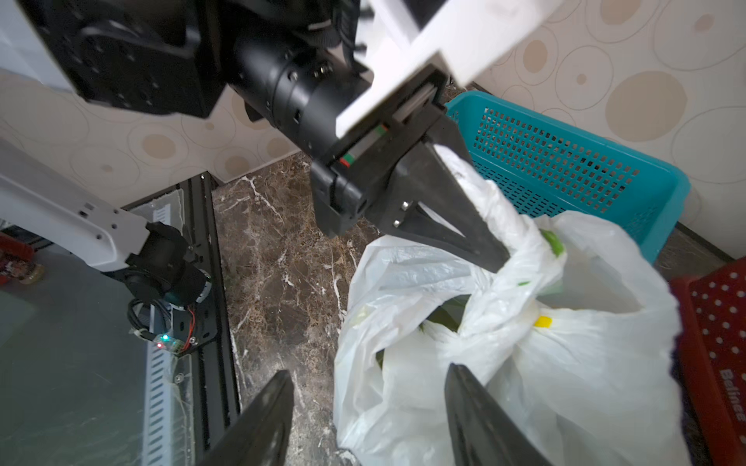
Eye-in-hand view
offset from gripper axis to the bag at <389, 400>: right by 1 centimeter, down by 5 centimeters
